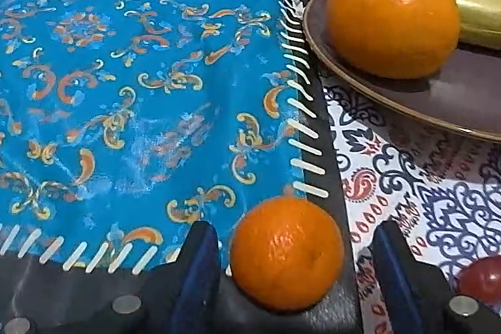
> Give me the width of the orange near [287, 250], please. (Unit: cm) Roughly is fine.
4 cm.
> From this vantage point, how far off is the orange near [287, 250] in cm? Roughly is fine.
11 cm.
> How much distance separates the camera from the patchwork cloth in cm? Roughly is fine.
17 cm.
